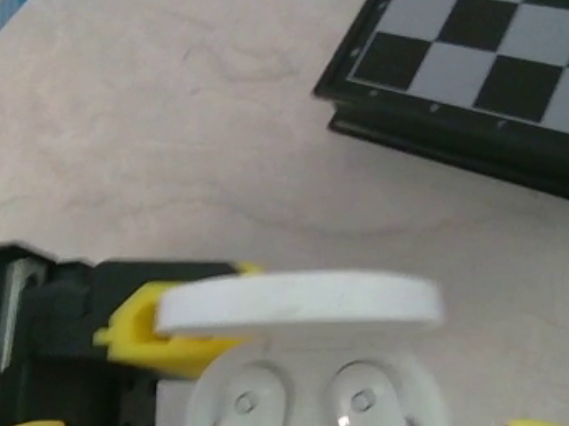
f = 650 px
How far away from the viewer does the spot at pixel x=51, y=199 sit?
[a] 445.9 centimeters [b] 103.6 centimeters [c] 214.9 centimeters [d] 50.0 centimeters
[d] 50.0 centimeters
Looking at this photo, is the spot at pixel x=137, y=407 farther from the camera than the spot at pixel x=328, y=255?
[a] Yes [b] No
[b] No
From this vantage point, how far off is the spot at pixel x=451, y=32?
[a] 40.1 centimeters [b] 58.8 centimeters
[a] 40.1 centimeters
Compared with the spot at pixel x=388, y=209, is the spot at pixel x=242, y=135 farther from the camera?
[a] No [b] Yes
[b] Yes
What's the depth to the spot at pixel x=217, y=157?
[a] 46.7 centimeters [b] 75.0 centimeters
[a] 46.7 centimeters
